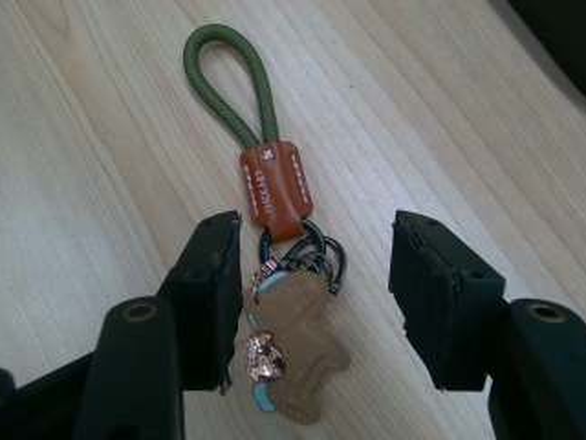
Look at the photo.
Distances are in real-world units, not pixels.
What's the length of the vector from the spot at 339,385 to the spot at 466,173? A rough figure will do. 4 inches
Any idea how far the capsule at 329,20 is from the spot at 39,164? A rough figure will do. Not in frame
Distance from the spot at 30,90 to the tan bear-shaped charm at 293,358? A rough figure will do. 7 inches
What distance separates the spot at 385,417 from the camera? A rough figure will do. 6 inches
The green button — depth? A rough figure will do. Can't see any green button
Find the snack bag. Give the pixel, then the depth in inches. Not found
